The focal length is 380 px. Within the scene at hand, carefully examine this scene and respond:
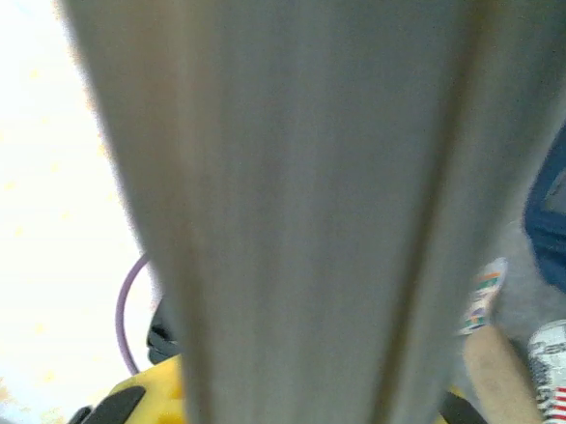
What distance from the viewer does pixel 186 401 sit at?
61mm

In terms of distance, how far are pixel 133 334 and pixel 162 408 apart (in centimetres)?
73.0

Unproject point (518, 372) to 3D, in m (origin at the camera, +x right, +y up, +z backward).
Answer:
(0.250, -0.171, -0.400)

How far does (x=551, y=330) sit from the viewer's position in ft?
1.255

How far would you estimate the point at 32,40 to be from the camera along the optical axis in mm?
657

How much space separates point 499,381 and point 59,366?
739 mm

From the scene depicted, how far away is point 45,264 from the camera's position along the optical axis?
0.697 metres

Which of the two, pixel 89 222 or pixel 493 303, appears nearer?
pixel 493 303

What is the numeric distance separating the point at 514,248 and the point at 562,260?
144 millimetres

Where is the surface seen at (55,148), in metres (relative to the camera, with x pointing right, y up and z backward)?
(-0.412, 0.115, -0.678)

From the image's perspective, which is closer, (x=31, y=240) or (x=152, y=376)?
(x=152, y=376)

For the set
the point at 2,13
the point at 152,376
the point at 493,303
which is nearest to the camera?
the point at 152,376

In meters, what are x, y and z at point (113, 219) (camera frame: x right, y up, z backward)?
(-0.317, -0.014, -0.706)

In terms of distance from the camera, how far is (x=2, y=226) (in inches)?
26.76

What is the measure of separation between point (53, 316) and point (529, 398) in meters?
0.754

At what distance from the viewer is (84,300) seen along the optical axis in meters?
0.715

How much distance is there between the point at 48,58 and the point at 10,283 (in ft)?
1.359

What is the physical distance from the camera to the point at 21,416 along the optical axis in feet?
2.365

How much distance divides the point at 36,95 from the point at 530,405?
0.844 m

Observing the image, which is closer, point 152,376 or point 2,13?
point 152,376

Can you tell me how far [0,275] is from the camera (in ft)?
2.261

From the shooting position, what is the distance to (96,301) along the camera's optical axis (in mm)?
718

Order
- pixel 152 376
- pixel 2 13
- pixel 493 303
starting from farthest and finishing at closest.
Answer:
pixel 2 13 → pixel 493 303 → pixel 152 376
